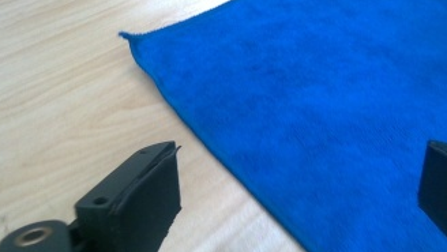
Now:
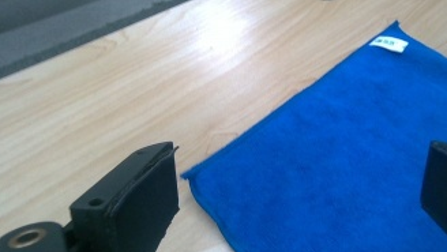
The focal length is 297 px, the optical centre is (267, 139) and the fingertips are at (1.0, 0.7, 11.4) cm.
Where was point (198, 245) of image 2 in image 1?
[136, 103]
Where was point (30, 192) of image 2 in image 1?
out of view
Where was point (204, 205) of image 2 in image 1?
[143, 66]
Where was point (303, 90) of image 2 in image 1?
out of view
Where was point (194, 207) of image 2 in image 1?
[128, 62]
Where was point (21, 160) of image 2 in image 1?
out of view
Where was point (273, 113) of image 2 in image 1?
[227, 3]
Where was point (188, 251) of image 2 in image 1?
[126, 107]
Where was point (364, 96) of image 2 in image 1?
out of view
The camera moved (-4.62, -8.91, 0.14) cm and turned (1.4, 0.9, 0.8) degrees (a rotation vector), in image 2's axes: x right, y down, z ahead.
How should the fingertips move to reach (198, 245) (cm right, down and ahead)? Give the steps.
Match in image 1: (136, 103)
Lens distortion: small
Without the rotation = (136, 103) rotated by (-1.4, -0.9, -0.8) degrees = (130, 112)
Shift in y = 112 − 245 = -133 px
Pixels from centre = 112 − 139 = -27 px
Depth = (focal length × move down − pixels from centre × move ahead) / shift = (297 × (-8.91) − (-27) × 0.14) / (-133) = (-2646.27 − (-3.78)) / (-133) = -2642.49 / (-133) = 19.9 cm
Right of the camera = (x − centre x) × depth / focal length = (198 − 267) × 19.9 / 297 = -4.6 cm
Down from the camera = (y − centre y) × depth / focal length = (245 − 139) × 19.9 / 297 = 7.1 cm
Offset = (right, down, depth) − fingertips = (-4.6, 7.1, 19.9) − (1.0, 0.7, 11.4) = (-5.6, 6.4, 8.5) cm
Is that point where the fingertips would close? no
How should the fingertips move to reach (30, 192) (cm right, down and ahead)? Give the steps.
Match in image 1: out of view, so can't triangulate
Depth ≈ 20.7 cm
Right of the camera ≈ -16.7 cm
Down from the camera ≈ 3.8 cm
Offset = (right, down, depth) − fingertips = (-16.7, 3.8, 20.7) − (1.0, 0.7, 11.4) = (-17.7, 3.1, 9.3) cm
Is that point where the fingertips would close? no
